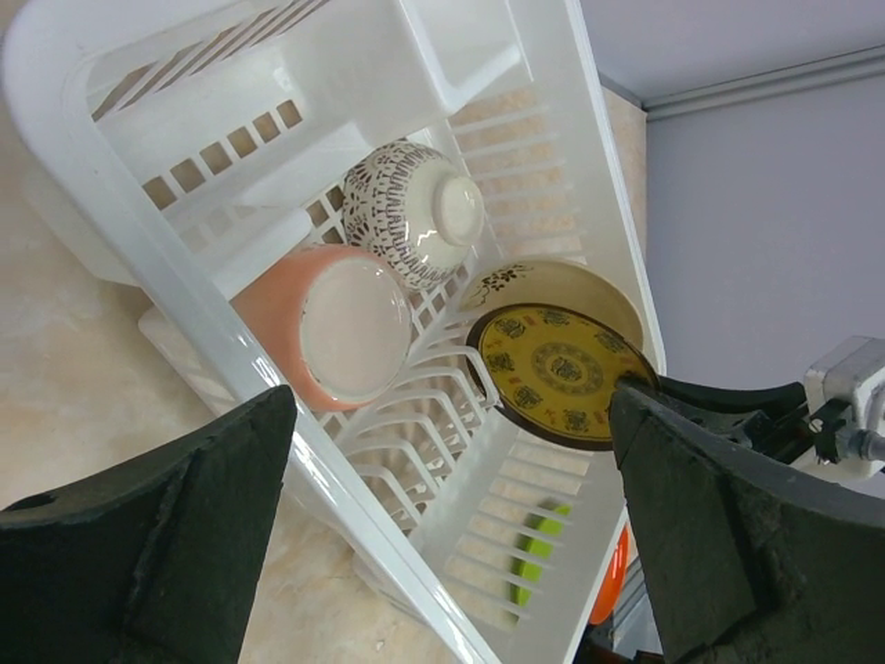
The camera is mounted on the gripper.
<question>Robot hand: nearer to the brown-yellow plate at [555, 360] or to the small white patterned bowl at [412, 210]?</question>
<answer>the small white patterned bowl</answer>
